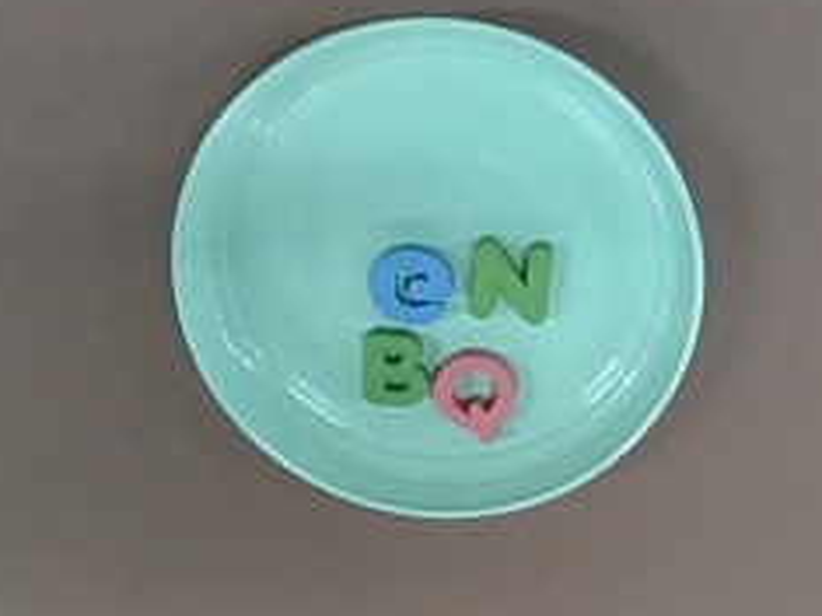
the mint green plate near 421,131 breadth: 19.7 centimeters.
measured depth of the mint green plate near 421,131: 51.0 centimeters.
